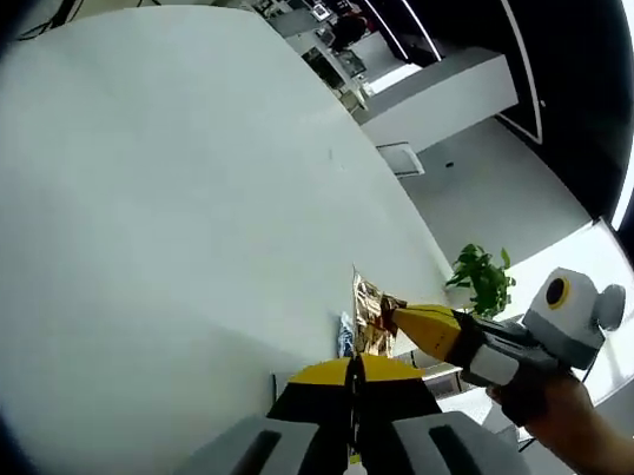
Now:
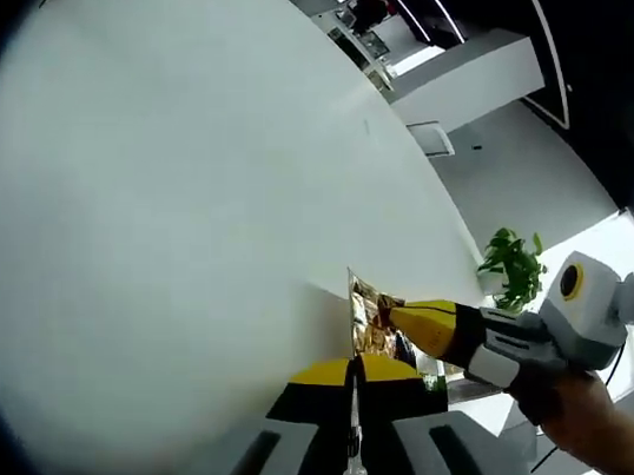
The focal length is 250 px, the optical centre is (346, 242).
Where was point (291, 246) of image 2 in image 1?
[260, 268]
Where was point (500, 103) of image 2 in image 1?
[474, 120]
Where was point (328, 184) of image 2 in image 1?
[293, 212]
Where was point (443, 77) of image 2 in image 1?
[418, 95]
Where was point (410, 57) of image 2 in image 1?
[388, 74]
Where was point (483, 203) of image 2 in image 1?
[455, 219]
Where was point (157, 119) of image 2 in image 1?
[152, 159]
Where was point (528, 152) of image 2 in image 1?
[500, 168]
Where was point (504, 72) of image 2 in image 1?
[479, 90]
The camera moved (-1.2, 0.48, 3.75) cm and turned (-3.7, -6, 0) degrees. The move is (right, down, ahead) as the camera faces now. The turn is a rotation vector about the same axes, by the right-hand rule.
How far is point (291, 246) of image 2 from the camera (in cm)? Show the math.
Match in image 1: (260, 268)
Lens distortion: small
Corrected for the turn = (260, 268) rotated by (3.7, 6, 0) degrees = (289, 251)
Disparity in y = 251 - 246 = 5 px, too small to triangulate
Depth by eye: about 15.8 cm
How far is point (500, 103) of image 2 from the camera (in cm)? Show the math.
Match in image 1: (474, 120)
Lens distortion: too large to triangulate
Depth by eye: about 224.8 cm
